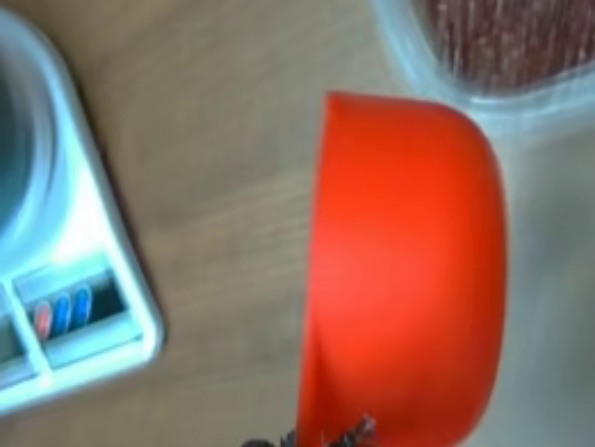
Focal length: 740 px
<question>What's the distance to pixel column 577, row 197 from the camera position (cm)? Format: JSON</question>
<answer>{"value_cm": 32.3}</answer>
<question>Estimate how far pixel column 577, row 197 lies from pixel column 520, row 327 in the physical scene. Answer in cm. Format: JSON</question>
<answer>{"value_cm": 6.4}</answer>
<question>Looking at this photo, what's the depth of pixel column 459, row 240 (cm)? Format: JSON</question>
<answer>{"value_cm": 10.2}</answer>
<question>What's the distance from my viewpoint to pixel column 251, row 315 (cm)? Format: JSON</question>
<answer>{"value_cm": 38.5}</answer>
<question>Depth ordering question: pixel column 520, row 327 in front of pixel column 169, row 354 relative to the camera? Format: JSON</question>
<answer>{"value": true}</answer>
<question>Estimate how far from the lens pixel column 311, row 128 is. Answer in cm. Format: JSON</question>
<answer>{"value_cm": 36.5}</answer>
